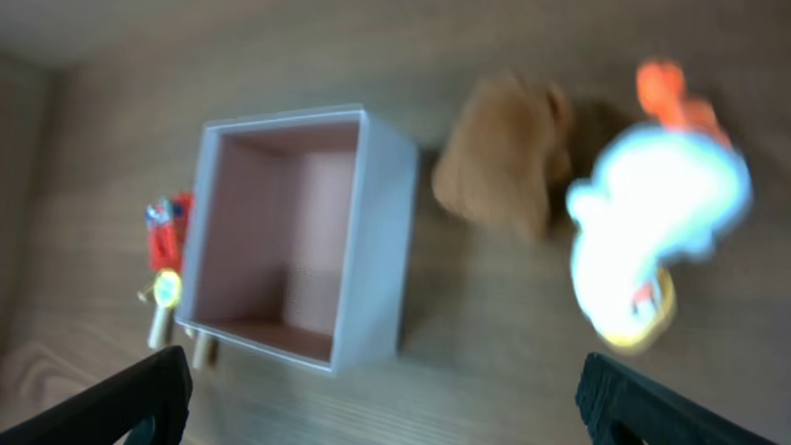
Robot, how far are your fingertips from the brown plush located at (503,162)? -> 7.5 inches
